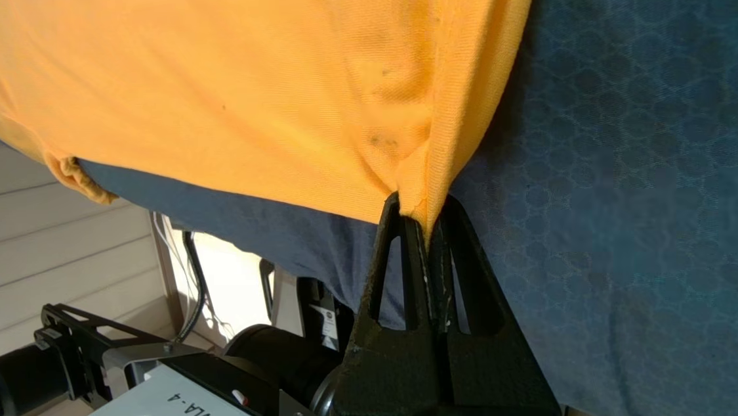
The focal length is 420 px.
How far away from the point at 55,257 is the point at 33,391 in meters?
0.862

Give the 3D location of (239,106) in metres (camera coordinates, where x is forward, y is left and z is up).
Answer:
(0.176, 0.053, 0.041)

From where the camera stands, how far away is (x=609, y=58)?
103 mm

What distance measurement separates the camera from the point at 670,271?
0.116 metres

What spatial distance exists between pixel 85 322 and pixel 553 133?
26.28 inches

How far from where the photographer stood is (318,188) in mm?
168

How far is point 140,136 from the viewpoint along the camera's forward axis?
0.786ft

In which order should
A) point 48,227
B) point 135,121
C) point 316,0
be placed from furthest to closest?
1. point 48,227
2. point 135,121
3. point 316,0

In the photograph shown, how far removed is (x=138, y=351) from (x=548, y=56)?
578mm

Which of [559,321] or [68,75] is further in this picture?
[68,75]

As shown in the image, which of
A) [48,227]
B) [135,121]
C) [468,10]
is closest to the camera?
[468,10]

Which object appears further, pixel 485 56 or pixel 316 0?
pixel 316 0

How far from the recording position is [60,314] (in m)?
0.615

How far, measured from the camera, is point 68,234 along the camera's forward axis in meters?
1.278

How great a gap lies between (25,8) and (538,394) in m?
0.350

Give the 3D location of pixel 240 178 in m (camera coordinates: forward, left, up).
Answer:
(0.200, 0.060, 0.014)

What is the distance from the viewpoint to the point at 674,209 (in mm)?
109

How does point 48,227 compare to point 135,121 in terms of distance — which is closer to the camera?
point 135,121

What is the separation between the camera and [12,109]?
36.5 centimetres

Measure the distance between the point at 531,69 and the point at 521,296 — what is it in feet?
0.261

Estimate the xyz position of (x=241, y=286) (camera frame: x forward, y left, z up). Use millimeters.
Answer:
(1247, 372, -229)

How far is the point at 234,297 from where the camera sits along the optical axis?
1304mm

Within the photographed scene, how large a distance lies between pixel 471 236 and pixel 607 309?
0.065 meters
